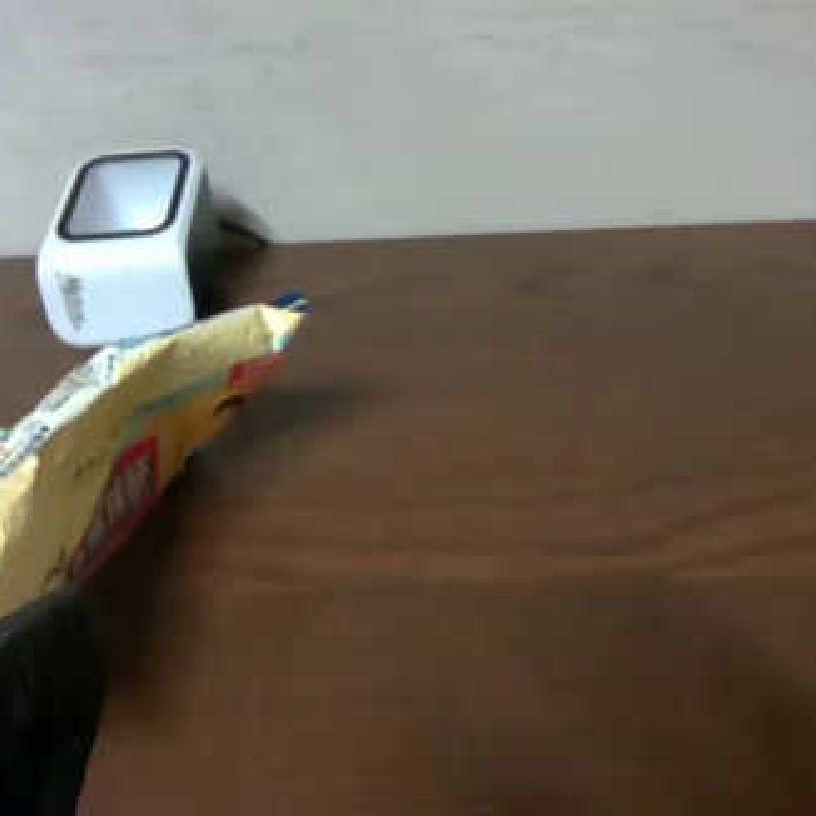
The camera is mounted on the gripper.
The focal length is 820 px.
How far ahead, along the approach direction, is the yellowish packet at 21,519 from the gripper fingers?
128 millimeters
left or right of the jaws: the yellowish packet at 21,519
Left
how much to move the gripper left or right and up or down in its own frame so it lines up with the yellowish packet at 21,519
Left 146 millimeters and down 72 millimeters
